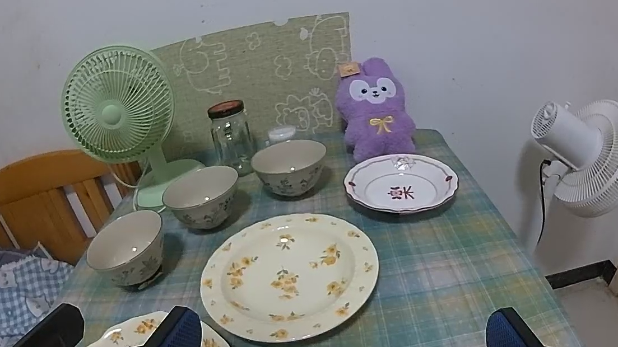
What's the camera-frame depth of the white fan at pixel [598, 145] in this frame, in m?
Approximately 0.596 m.
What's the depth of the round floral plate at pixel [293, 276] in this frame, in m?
Approximately 0.413 m.
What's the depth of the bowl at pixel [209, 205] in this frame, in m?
Approximately 0.465 m.
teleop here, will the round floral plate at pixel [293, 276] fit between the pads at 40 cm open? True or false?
true
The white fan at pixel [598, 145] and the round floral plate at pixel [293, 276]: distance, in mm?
Straight line: 687 mm.
